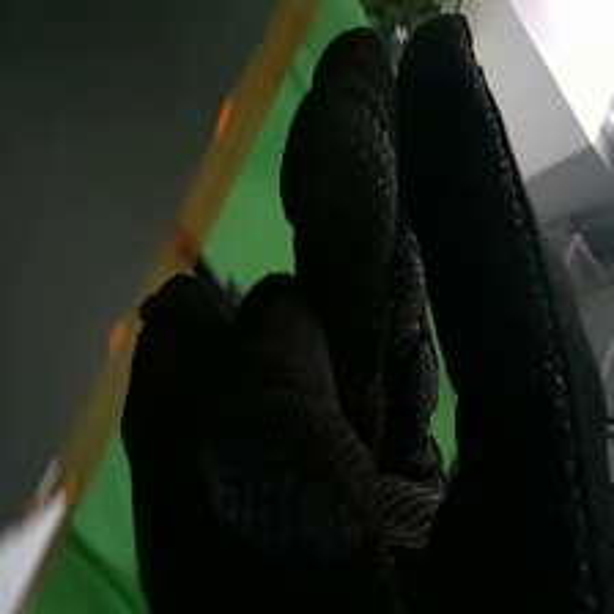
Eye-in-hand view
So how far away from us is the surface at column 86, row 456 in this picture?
0.318 meters

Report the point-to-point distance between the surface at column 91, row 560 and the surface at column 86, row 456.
1.209 meters

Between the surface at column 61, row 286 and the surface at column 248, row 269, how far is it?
1.073 meters

